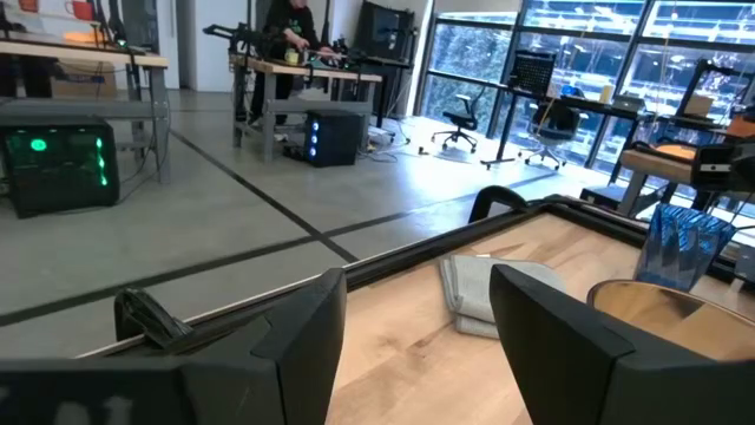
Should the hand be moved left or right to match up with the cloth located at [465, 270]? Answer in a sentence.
The answer is right.

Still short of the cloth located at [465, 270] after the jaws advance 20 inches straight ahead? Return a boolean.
false

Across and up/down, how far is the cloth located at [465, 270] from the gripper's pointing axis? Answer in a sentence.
Move the gripper 3.6 inches right and 6.6 inches down.

